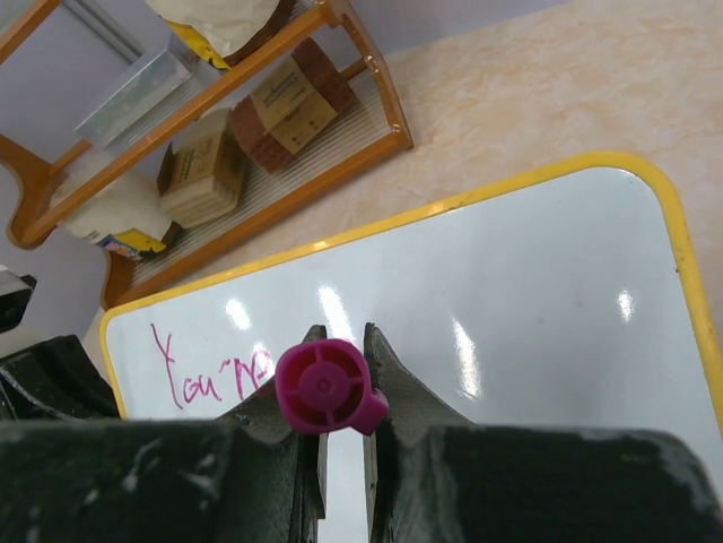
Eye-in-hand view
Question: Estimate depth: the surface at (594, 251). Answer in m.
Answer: Estimated at 0.162 m.

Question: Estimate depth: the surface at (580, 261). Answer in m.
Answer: Estimated at 0.164 m.

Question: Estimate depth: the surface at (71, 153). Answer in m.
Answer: Estimated at 0.614 m.

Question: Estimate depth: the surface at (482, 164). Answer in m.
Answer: Estimated at 0.422 m.

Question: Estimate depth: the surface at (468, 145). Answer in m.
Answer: Estimated at 0.443 m.

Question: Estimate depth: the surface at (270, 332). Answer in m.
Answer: Estimated at 0.242 m.

